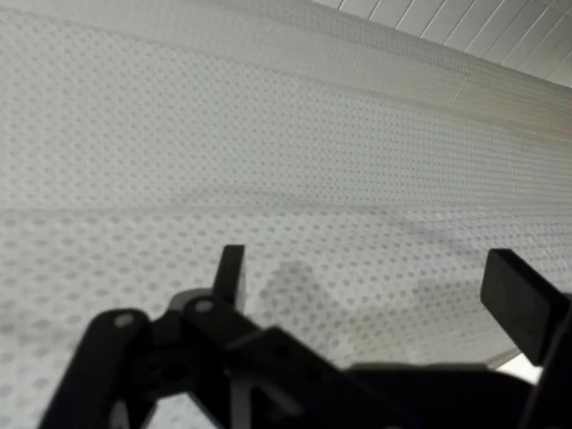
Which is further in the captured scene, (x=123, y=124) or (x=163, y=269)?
(x=123, y=124)

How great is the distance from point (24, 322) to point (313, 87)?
0.315 meters

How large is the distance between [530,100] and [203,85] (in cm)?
70.4

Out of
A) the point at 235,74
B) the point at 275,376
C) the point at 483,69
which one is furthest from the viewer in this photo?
the point at 483,69

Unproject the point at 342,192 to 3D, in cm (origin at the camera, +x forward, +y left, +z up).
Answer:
(44.1, -5.7, 2.3)

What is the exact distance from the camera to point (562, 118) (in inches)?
35.08

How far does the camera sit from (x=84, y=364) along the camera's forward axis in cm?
9.0

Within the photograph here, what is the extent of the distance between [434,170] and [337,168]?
152mm

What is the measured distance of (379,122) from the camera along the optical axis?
18.72 inches

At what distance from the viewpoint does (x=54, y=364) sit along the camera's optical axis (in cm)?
21.0

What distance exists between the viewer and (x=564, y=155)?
726 millimetres

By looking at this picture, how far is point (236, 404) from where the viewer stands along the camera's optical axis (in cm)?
9.5

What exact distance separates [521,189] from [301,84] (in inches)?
15.78

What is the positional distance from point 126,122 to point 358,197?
23.9cm

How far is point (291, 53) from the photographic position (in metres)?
0.492

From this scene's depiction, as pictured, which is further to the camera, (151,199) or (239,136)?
(239,136)

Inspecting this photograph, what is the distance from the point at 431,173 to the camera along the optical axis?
52.1 centimetres

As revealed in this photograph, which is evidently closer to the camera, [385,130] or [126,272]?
[126,272]

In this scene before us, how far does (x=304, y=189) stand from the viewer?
1.361 ft

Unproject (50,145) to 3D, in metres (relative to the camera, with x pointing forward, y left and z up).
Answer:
(0.292, 0.158, 0.046)

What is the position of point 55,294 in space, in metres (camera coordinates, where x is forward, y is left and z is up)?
(0.233, 0.123, -0.043)

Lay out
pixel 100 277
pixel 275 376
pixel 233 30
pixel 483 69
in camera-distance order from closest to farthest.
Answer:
1. pixel 275 376
2. pixel 100 277
3. pixel 233 30
4. pixel 483 69

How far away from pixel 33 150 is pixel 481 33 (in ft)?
3.535
